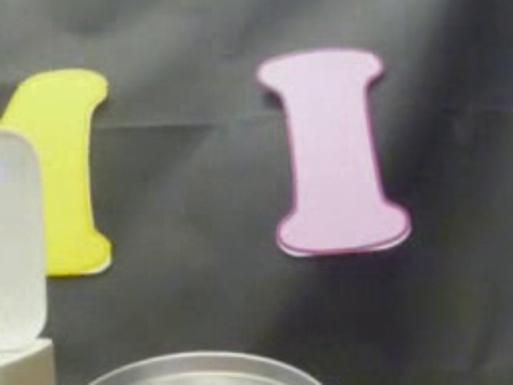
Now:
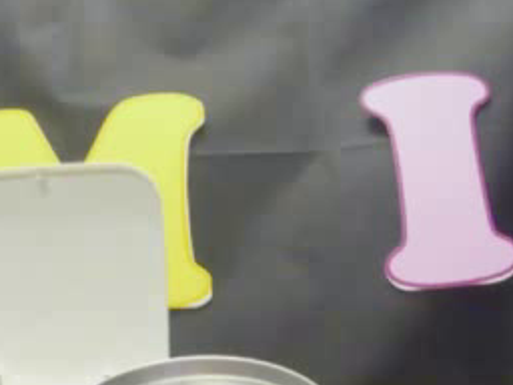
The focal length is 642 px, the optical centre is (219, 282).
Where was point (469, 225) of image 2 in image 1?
[360, 194]
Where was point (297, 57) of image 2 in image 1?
[201, 34]
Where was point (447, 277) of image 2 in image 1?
[337, 244]
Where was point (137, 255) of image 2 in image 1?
[23, 219]
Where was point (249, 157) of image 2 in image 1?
[148, 130]
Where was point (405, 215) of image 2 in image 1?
[297, 185]
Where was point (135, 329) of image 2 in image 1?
[19, 289]
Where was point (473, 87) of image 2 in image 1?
[369, 62]
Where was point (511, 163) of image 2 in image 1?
[406, 136]
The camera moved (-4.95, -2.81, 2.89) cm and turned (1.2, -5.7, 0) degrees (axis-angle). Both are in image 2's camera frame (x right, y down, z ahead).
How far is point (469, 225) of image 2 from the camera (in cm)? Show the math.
Same point in image 1: (360, 194)
Lens distortion: too large to triangulate
Depth by eye ≈ 71.8 cm
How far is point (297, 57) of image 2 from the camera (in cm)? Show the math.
Same point in image 1: (201, 34)
Lens distortion: too large to triangulate
Depth by eye ≈ 80.3 cm
